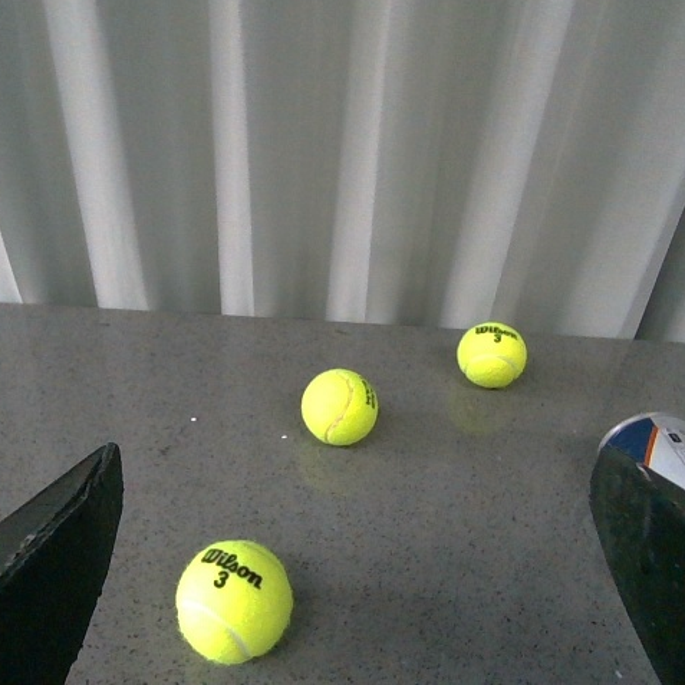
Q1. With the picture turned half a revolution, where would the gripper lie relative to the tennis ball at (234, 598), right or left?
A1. left

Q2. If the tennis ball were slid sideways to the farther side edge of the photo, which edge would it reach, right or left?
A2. right

